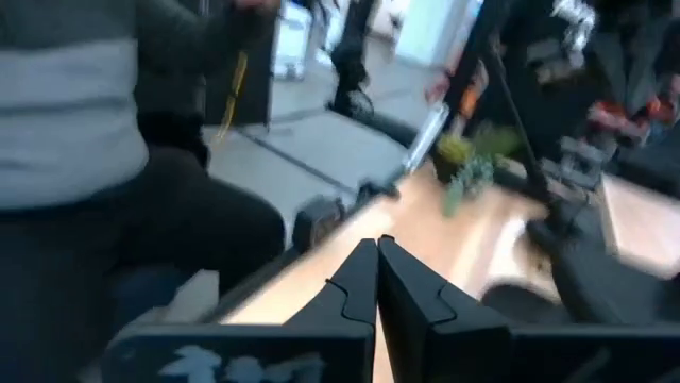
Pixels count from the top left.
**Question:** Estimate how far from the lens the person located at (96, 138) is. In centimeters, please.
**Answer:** 52.5

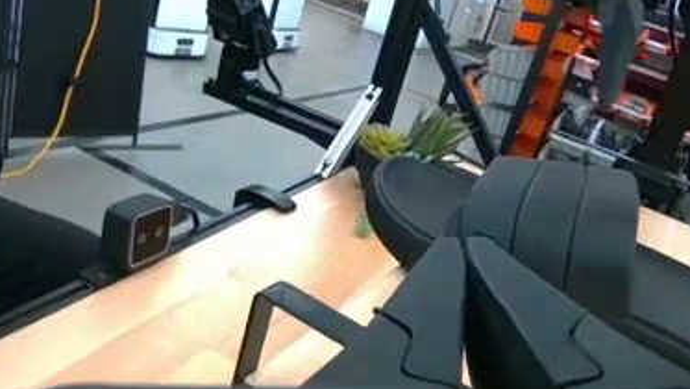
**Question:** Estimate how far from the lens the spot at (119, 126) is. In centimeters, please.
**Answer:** 256.2

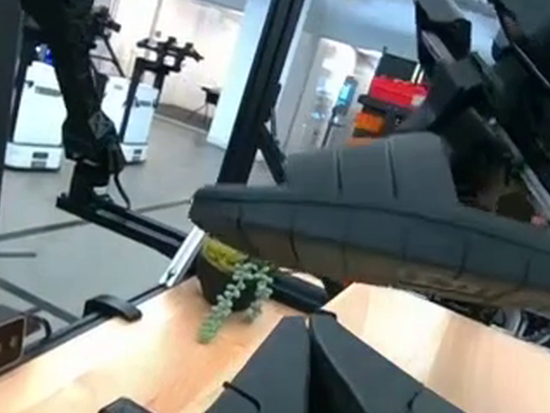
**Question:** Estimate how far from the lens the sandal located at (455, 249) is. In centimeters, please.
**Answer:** 19.5

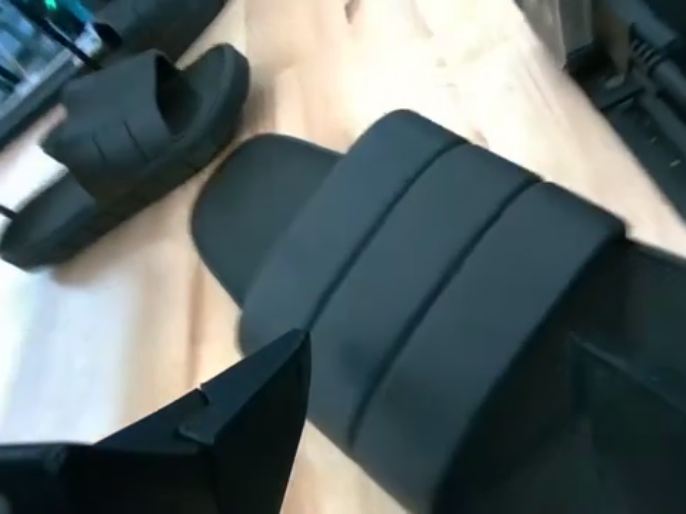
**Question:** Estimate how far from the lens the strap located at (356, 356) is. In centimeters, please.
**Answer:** 13.3

